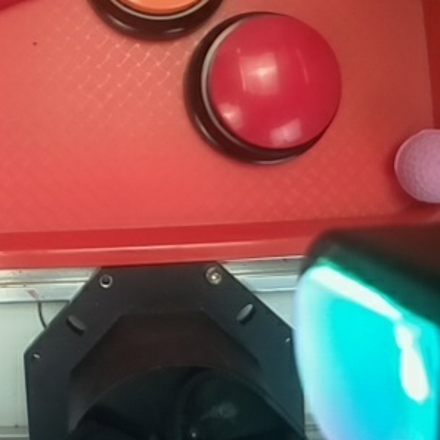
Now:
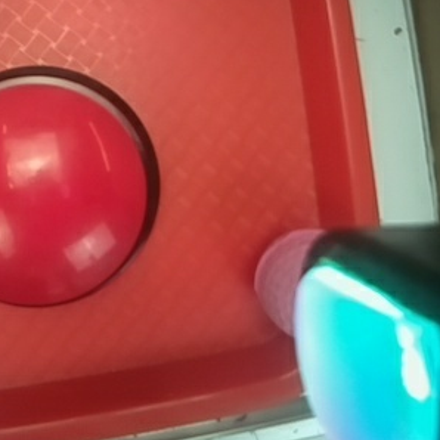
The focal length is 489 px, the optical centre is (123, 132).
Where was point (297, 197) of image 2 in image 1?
[420, 117]
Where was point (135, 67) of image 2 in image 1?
[321, 21]
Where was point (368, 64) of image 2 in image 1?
out of view
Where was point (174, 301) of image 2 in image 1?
[336, 176]
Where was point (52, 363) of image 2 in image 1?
[253, 209]
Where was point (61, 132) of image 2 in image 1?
[295, 45]
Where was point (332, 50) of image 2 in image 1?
out of view
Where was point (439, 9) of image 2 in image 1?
out of view
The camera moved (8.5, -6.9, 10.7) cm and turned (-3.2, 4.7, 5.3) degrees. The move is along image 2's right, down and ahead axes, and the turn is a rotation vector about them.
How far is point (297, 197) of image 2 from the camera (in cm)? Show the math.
Match in image 1: (420, 117)
Lens distortion: too large to triangulate
Estimated depth ≈ 20.0 cm
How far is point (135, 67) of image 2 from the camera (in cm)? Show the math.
Match in image 1: (321, 21)
Lens distortion: small
Corrected for the turn = (321, 21) rotated by (3.2, -4.7, -5.3) degrees = (266, -20)
Parallax in x = 266 - 135 = 131 px
Pixels from centre = 266 - 123 = 143 px
Depth = (focal length * move right - pixels from centre * move ahead) / parallax = (489 * 8.5 - 143 * 10.7) / 131 = (4156.5 - 1530.1) / 131 = 2626.4 / 131 = 20.0 cm
